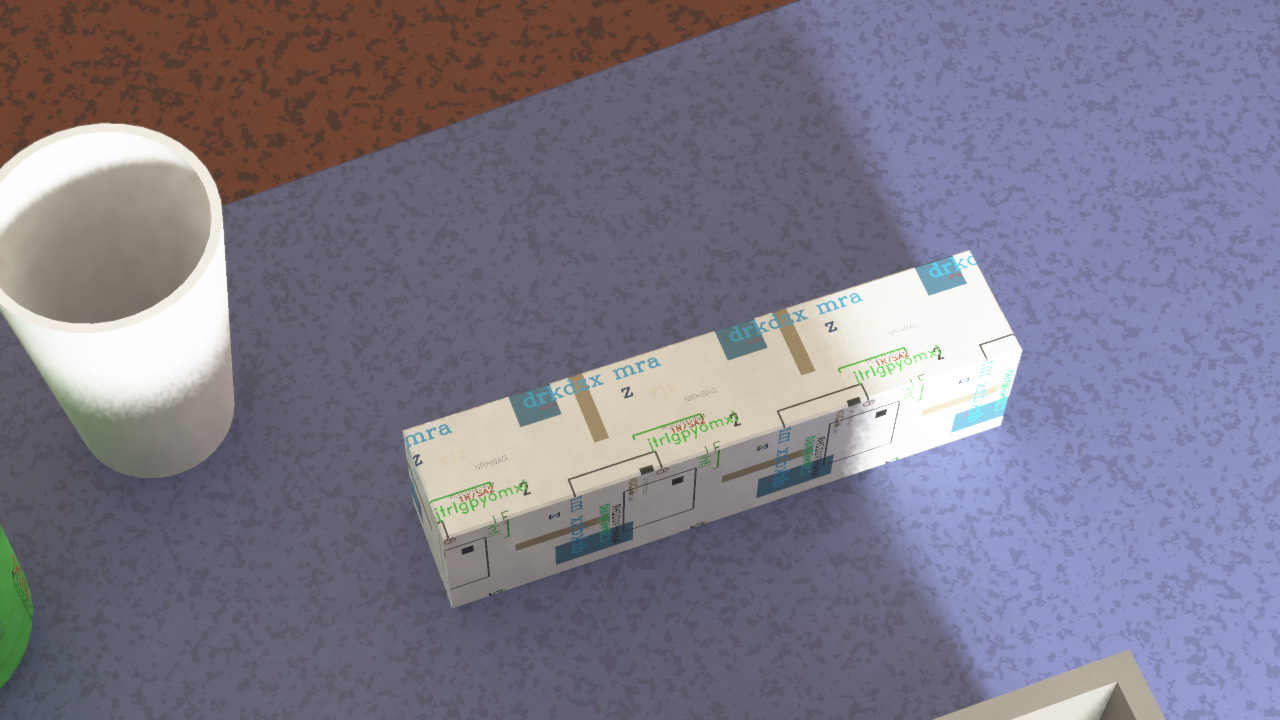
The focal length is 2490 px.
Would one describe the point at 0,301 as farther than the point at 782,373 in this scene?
No

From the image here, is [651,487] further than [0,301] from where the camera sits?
Yes

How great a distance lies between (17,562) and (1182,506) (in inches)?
13.82

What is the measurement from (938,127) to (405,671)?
0.260 metres

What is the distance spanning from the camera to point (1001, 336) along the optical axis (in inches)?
29.07

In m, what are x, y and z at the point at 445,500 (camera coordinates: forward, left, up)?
(0.709, 0.055, -0.040)

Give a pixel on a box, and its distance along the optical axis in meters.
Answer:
[710,426], 0.722 meters

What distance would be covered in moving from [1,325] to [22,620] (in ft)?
0.372

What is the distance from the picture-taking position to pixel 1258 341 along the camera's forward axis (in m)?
0.795

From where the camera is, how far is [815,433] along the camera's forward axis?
0.734 metres

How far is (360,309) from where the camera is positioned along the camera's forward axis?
2.615 ft

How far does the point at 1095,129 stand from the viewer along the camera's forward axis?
32.89 inches

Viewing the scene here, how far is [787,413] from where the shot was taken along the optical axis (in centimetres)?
72.5

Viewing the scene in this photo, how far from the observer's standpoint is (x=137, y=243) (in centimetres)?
74.3

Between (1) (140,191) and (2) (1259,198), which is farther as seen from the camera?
(2) (1259,198)

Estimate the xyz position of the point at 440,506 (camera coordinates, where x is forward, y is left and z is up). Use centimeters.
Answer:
(70.8, 5.7, -4.2)

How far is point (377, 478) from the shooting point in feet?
2.516

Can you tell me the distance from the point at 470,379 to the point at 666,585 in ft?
0.308
